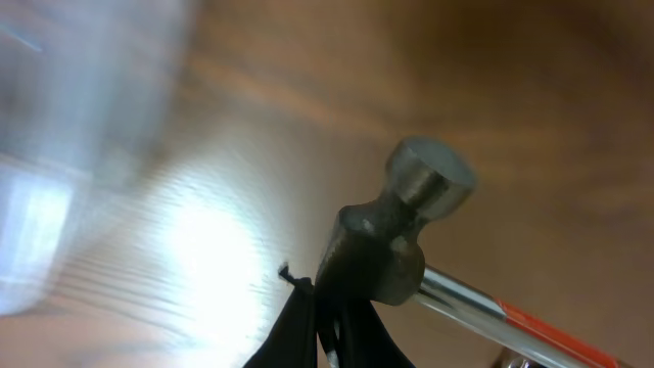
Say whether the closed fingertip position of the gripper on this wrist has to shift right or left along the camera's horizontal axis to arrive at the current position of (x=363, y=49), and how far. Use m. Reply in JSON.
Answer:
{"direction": "right", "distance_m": 0.024}

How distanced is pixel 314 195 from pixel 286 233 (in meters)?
0.03

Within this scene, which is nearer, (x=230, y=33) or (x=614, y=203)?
(x=230, y=33)

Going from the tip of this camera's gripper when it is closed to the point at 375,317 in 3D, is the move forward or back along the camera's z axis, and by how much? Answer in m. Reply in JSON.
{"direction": "back", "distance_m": 0.024}

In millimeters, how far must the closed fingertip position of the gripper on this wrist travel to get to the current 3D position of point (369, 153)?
140

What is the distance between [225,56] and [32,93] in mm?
123

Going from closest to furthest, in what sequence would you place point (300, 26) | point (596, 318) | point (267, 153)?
point (300, 26) < point (267, 153) < point (596, 318)

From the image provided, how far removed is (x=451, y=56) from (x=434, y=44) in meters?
0.01

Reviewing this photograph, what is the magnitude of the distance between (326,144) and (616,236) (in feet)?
0.72

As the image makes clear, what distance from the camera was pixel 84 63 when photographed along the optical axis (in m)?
0.20

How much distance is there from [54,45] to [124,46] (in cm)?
4.1

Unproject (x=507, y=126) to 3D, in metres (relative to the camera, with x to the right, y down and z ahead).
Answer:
(0.120, -0.037, 0.216)

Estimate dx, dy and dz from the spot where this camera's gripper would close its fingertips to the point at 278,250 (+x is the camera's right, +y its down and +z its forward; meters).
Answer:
(-0.033, 0.014, 0.144)

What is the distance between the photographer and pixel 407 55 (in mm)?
205

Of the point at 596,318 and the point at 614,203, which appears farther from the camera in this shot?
the point at 596,318

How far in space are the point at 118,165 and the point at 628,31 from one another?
0.33 metres

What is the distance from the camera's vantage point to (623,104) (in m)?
0.21

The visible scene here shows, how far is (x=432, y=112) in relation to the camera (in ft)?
0.70

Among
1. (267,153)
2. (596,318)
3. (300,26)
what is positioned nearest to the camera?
(300,26)

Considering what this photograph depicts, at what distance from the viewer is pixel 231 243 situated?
0.24 meters

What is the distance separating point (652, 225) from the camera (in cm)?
23.6

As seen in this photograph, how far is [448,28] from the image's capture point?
20.1cm

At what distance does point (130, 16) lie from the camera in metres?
0.20

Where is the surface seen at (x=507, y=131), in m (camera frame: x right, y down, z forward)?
(0.121, -0.034, 0.217)

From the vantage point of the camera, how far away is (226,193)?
0.23 m

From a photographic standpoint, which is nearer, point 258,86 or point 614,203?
point 258,86

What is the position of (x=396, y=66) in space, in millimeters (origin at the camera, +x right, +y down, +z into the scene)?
(46, -72, 206)
